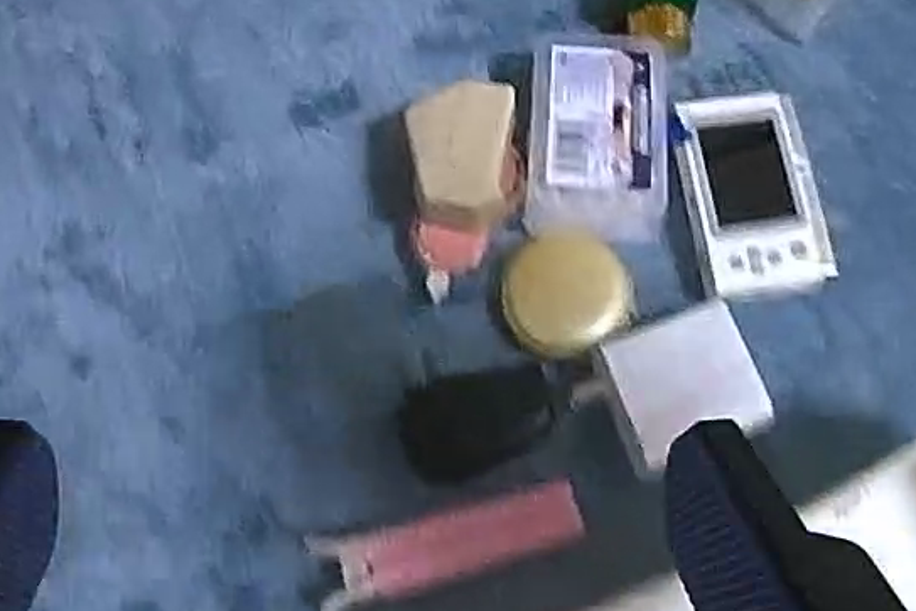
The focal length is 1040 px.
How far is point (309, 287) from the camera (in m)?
0.44
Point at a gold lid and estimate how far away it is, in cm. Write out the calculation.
Location: (567, 292)
Endpoints: (510, 330), (614, 255)
Span in pixels = sqrt((614 - 510)**2 + (330 - 255)**2) = 128 px
Actual span ~ 5.3 cm
Distance = focal length * actual span / span in pixels = 1040 * 5.3 / 128 = 43.1 cm
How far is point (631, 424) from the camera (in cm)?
36.9
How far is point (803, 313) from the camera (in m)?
0.41
